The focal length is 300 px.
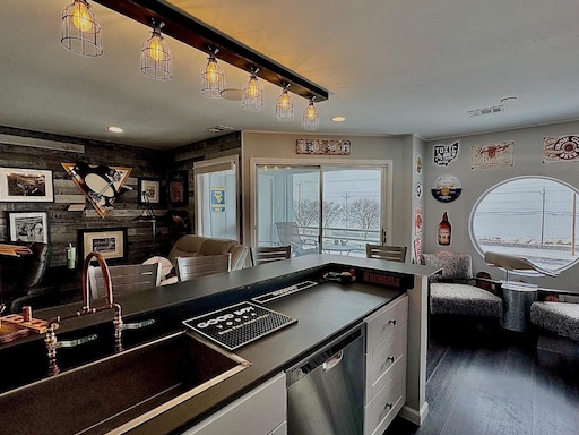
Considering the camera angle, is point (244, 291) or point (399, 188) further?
point (399, 188)

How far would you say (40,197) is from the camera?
4077mm

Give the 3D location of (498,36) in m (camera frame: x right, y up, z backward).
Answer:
(1.17, 1.01, -1.65)

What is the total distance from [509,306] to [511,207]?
1.30 meters

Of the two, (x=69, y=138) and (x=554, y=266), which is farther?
(x=69, y=138)

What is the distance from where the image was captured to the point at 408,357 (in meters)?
1.96

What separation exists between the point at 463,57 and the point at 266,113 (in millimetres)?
1904

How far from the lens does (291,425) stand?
110 cm

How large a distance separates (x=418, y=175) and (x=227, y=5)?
11.3 feet

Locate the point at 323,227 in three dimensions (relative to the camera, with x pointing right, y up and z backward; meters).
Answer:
(0.49, -0.14, -4.14)

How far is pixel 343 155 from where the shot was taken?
402 cm

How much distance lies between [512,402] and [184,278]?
2654mm

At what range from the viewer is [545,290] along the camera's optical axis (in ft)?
10.9

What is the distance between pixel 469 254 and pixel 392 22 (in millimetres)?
3427

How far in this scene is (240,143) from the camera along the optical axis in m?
3.97

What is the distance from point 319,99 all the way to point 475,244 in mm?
3029

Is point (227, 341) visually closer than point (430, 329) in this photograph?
Yes

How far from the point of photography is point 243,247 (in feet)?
12.2

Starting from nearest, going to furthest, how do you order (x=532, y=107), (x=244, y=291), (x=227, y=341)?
(x=227, y=341) → (x=244, y=291) → (x=532, y=107)

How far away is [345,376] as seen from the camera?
1.38m

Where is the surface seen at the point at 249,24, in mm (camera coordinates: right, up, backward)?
(-208, 1010, -1587)

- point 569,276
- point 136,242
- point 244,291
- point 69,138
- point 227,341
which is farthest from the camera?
point 136,242

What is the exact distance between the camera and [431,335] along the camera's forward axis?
3.29 meters
